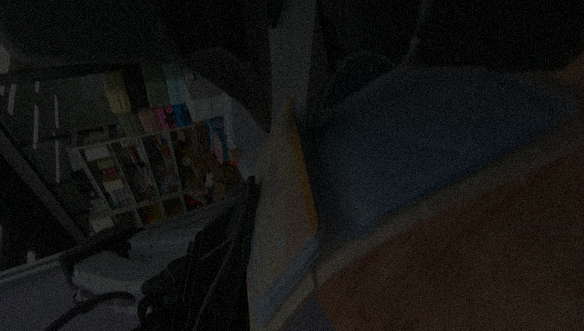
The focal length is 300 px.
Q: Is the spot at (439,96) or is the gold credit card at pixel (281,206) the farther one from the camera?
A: The gold credit card at pixel (281,206) sits farther back.
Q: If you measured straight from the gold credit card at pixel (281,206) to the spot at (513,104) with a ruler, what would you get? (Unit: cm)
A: Roughly 9.5 centimetres.
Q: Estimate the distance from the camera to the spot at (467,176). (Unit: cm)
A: The spot at (467,176) sits about 9.4 centimetres away.
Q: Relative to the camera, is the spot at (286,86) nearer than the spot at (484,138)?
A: nope
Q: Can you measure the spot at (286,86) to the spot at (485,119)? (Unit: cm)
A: Close to 45.4 centimetres.
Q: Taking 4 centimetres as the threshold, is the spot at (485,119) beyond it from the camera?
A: yep
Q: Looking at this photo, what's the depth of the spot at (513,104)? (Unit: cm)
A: Around 9.9 centimetres.
